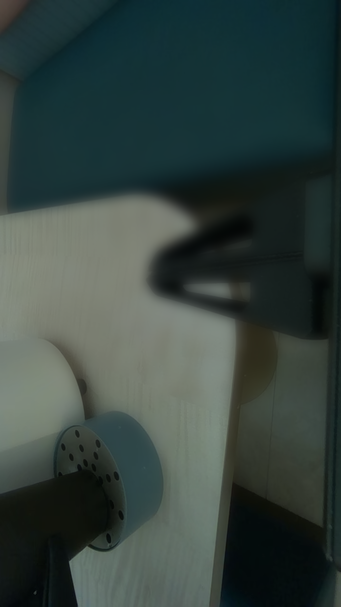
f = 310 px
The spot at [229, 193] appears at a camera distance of 741 millimeters.
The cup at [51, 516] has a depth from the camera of 249 millimeters.
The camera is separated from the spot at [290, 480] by 980 millimeters.
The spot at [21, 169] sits 1132 millimeters from the camera.
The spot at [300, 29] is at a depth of 514 millimeters.
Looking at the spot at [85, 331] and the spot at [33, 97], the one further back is the spot at [33, 97].
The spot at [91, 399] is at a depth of 376 millimeters.
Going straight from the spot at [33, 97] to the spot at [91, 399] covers 1156 millimeters.
